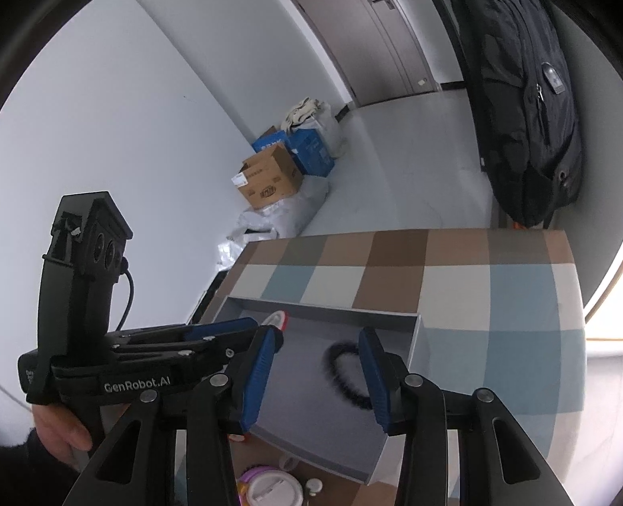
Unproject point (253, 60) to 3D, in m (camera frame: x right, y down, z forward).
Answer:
(-0.389, -1.287, 1.239)

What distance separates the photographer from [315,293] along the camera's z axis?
0.263 meters

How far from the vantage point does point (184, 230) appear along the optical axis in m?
0.996

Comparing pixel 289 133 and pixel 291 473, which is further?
pixel 289 133

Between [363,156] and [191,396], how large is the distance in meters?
1.479

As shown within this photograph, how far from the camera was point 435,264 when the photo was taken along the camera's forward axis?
208 mm

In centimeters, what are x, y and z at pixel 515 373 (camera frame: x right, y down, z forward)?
(14.0, 8.0, 11.0)

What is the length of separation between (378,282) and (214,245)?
103.7 centimetres

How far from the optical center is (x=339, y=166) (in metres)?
1.401

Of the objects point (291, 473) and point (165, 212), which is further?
point (165, 212)

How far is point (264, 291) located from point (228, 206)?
3.206ft

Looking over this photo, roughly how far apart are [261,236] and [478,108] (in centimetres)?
100.5

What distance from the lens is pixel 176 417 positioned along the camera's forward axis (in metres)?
0.058

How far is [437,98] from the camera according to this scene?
5.031 feet

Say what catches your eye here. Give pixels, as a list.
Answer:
- badge [276,318]
- black coil hair tie [345,371]

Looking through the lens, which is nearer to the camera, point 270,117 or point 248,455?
point 248,455

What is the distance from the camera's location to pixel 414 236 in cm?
24.4

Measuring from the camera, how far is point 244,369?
8.1 centimetres
